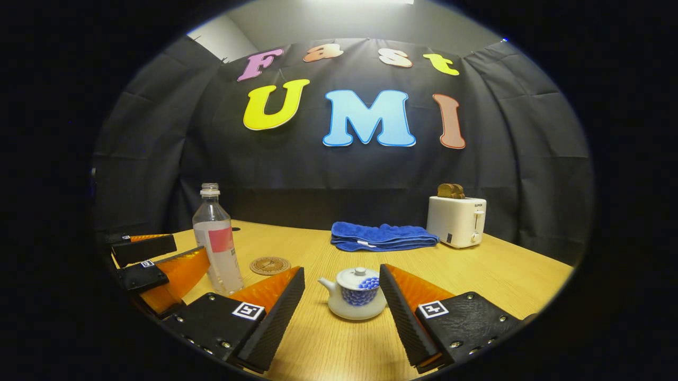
(1) How far from point (406, 206) is point (346, 280) (inches)? A rough figure will do. Leave out the unit.
Solution: 21
(2) How do point (299, 213) and point (346, 280) compare, which is closer to the camera?
Solution: point (346, 280)
(3) How much distance separates the camera from point (257, 83) (inches)? A rough figure will do. Leave out the unit.
Solution: 25
(4) Tell me the distance between point (222, 142) and point (479, 242). [inches] A rough figure will do. Leave out the unit.
Solution: 45
(5) What's the depth to point (479, 242) (inches)? A rough figure will do. Leave out the unit.
Solution: 15
(6) How far is point (406, 206) from where the picture was taken (inches)? A rough figure will do. Leave out the unit.
Solution: 25
